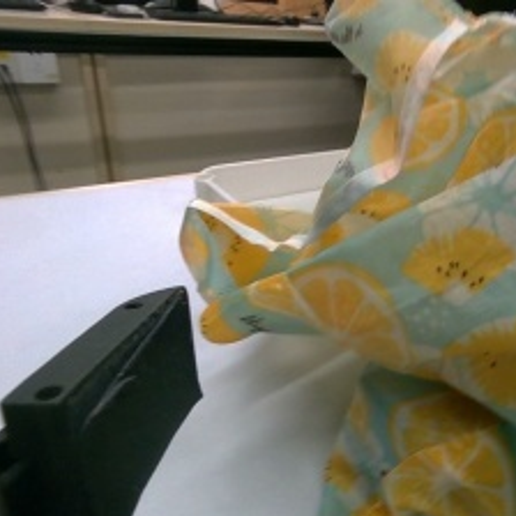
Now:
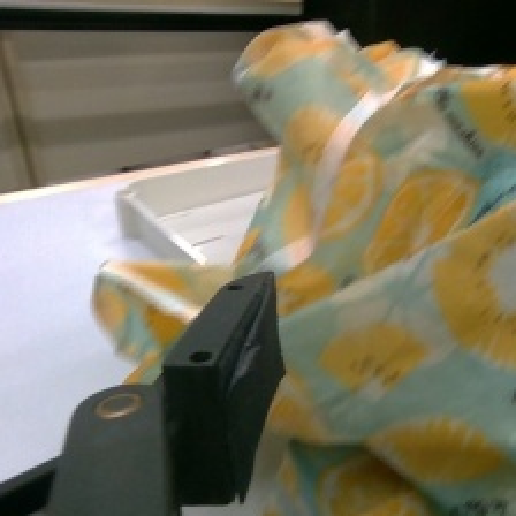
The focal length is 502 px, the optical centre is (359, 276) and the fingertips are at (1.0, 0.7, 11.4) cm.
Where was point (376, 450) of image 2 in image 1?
[454, 377]
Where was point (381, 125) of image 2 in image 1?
[465, 70]
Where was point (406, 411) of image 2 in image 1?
[493, 313]
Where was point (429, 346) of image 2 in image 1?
out of view
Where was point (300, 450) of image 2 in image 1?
[372, 385]
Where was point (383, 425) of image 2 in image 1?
[468, 327]
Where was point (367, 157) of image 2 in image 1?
[451, 101]
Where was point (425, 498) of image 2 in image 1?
[498, 432]
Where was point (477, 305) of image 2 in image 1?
out of view
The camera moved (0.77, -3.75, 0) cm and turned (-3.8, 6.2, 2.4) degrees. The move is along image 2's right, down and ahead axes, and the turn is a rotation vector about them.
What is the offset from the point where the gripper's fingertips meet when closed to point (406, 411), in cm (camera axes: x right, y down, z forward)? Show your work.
In image 1: (493, 313)
Lens distortion: small
Without the rotation = (493, 313) rotated by (3.8, -6.2, -2.4) degrees = (437, 275)
Disparity in y = 275 - 411 = -136 px
Pixels from centre = 275 - 276 = -1 px
Depth = (focal length * move down - pixels from centre * move ahead) / disparity = (502 * (-3.75) - (-1) * 0) / (-136) = (-1882.5 - 0) / (-136) = -1882.5 / (-136) = 13.8 cm
Right of the camera = (x - centre x) * depth / focal length = (406 - 359) * 13.8 / 502 = 1.3 cm
Down from the camera = (y - centre y) * depth / focal length = (411 - 276) * 13.8 / 502 = 3.7 cm
From the fingertips = (right, down, depth) - fingertips = (1.3, 3.7, 13.8) - (1.0, 0.7, 11.4) = (0.3, 3.0, 2.4) cm
Is that point where the fingertips would close? no
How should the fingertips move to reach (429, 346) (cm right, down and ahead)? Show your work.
In image 1: out of view, so can't triangulate
Depth by eye ~ 14.1 cm
Right of the camera = (x - centre x) * depth / focal length = (429 - 359) * 14.1 / 502 = 2.0 cm
Down from the camera = (y - centre y) * depth / focal length = (346 - 276) * 14.1 / 502 = 2.0 cm
From the fingertips = (right, down, depth) - fingertips = (2.0, 2.0, 14.1) - (1.0, 0.7, 11.4) = (1.0, 1.3, 2.7) cm
Is that point where the fingertips would close? no
